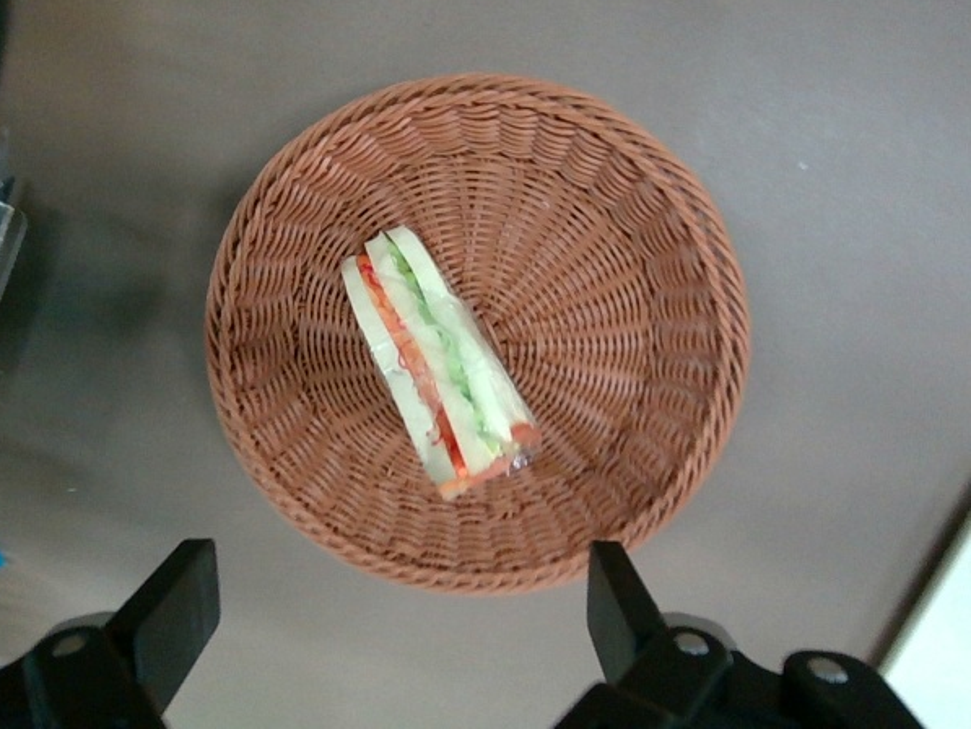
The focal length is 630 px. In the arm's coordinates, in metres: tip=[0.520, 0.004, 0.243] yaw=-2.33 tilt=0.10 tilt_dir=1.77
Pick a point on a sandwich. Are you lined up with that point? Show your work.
Sandwich: pixel (474, 432)
Spot straight below the gripper: (443, 390)
Error right in the image: about 0.014 m
Error up in the image: about -0.015 m
Image right, in the arm's axes = (cos(yaw), sin(yaw)) = (cos(-2.33), sin(-2.33)) = (-0.688, -0.725)
Image up, in the arm's axes = (-sin(yaw), cos(yaw)) = (0.725, -0.688)
Move = error right * image right + error up * image up = 0.014 * (-0.688, -0.725) + (-0.015) * (0.725, -0.688) = (-0.021, 0.000) m
New position = tip + move = (0.520, 0.004) + (-0.021, 0.000) = (0.499, 0.004) m
Length of the move = sqrt((-0.021)^2 + 0.000^2) = 0.021 m
Lined up (within 0.02 m)? 0.021 >= 0.02, so no
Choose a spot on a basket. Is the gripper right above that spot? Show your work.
Basket: pixel (586, 249)
Spot straight below the gripper: (443, 390)
Error right in the image: about 0.076 m
Error up in the image: about 0.055 m
Image right, in the arm's axes = (cos(yaw), sin(yaw)) = (cos(-2.33), sin(-2.33)) = (-0.688, -0.725)
Image up, in the arm's axes = (-sin(yaw), cos(yaw)) = (0.725, -0.688)
Move = error right * image right + error up * image up = 0.076 * (-0.688, -0.725) + 0.055 * (0.725, -0.688) = (-0.012, -0.093) m
New position = tip + move = (0.520, 0.004) + (-0.012, -0.093) = (0.508, -0.089) m
Length of the move = sqrt((-0.012)^2 + (-0.093)^2) = 0.094 m
Lined up (within 0.02 m)? 0.094 >= 0.02, so no
